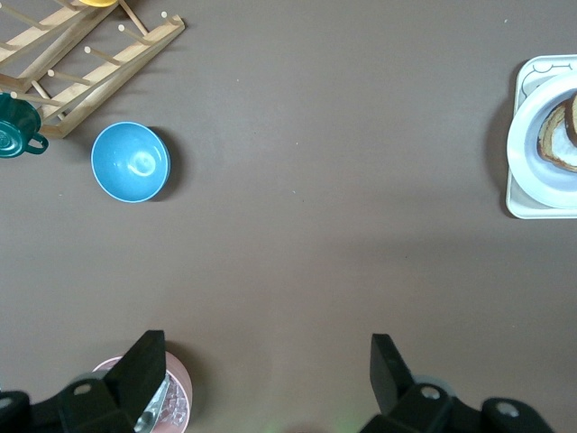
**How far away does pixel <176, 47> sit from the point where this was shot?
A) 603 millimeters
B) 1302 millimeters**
A

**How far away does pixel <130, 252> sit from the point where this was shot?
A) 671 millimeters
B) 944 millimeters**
A

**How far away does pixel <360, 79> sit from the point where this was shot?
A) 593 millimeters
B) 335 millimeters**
A

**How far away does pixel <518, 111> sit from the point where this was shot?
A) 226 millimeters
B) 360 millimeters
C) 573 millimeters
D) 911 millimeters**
C

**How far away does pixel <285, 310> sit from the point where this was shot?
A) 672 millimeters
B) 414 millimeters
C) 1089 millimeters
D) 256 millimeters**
A

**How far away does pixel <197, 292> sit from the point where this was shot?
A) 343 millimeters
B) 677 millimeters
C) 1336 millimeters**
B

